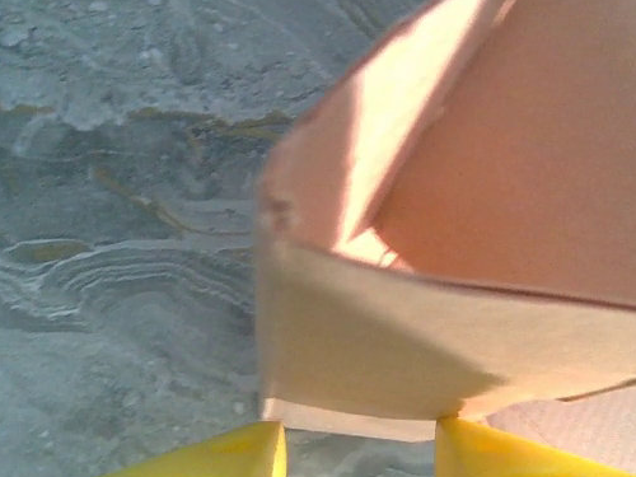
am i right that the point at (178, 224) is further from camera than the point at (234, 36) -> No.
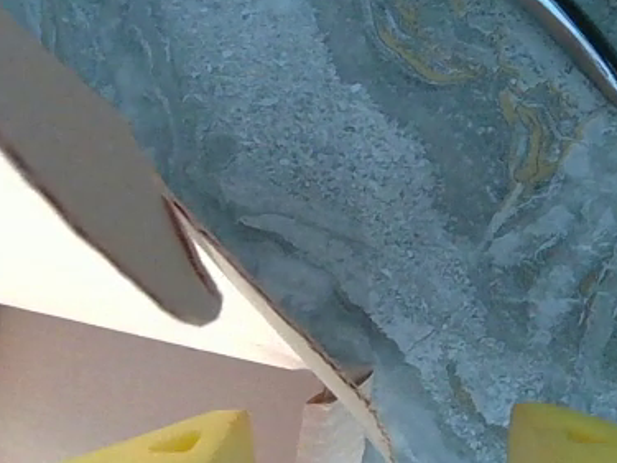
am i right that the point at (576, 295) is further from camera than the point at (5, 341) -> No.
